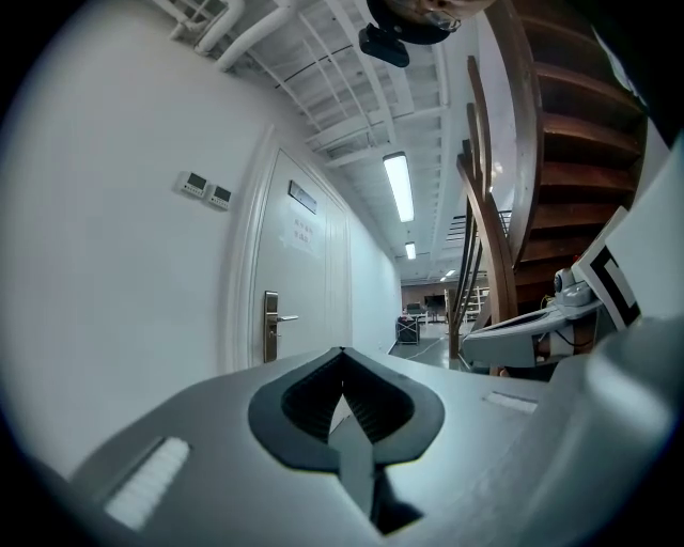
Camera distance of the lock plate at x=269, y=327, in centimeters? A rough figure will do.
I'd say 67 cm.
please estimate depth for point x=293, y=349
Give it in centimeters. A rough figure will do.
79 cm or so.
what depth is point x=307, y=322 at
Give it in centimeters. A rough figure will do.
Looks like 93 cm.
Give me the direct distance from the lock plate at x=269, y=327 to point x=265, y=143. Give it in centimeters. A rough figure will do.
Just about 96 cm.
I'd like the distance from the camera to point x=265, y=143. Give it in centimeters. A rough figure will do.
70 cm or so.
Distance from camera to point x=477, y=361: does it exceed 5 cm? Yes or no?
Yes
